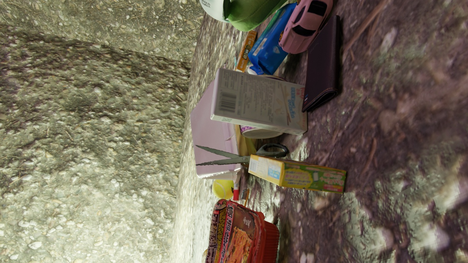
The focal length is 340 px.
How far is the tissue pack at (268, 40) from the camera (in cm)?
63.7
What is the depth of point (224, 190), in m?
0.877
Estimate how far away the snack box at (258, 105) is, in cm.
54.8
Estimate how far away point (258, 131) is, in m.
0.592
